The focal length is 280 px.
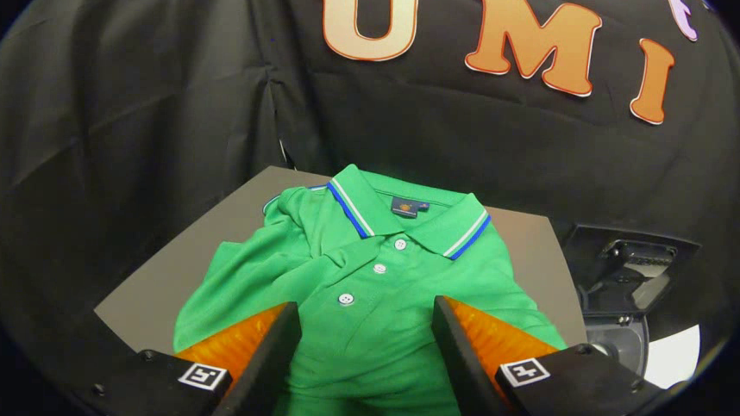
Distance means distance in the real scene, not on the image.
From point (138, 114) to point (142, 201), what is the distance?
247mm

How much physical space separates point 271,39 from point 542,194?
1.02 meters

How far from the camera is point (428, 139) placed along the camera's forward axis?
0.80 meters

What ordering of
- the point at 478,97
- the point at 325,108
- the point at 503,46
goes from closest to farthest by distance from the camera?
the point at 503,46
the point at 478,97
the point at 325,108

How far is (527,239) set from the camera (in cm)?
30.0

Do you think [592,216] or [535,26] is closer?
[535,26]

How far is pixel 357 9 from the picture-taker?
1.861 ft

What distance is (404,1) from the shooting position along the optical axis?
0.52 m

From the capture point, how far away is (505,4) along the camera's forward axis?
0.46 meters

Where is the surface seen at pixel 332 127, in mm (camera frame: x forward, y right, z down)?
(873, -124, -304)

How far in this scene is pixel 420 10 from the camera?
21.32 inches

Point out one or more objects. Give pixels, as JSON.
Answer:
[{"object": "washing machine", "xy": [623, 295]}, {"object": "green polo shirt", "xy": [369, 304]}]

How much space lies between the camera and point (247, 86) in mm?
676

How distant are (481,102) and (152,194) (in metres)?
0.92

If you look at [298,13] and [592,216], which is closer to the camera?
[298,13]

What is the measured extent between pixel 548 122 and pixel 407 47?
47.2 centimetres

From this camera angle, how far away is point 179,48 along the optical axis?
415 mm

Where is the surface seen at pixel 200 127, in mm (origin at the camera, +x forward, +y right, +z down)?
(600, -446, -233)
